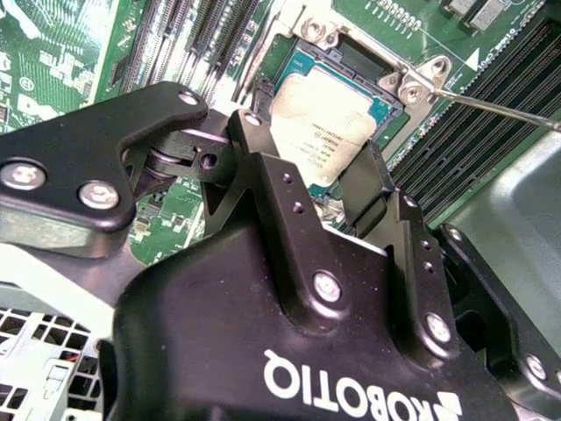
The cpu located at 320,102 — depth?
That's 12.9 centimeters.
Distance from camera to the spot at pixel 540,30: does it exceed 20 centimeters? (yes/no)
No.
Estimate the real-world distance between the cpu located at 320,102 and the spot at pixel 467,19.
It comes to 5.9 centimeters.
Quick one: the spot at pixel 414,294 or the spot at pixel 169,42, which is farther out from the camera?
The spot at pixel 169,42 sits farther back.
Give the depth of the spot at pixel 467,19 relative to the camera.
Looks like 12.2 centimeters.
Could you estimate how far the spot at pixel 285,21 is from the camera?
The spot at pixel 285,21 sits about 11.9 centimeters away.
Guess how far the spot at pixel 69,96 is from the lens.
13.1 centimeters.
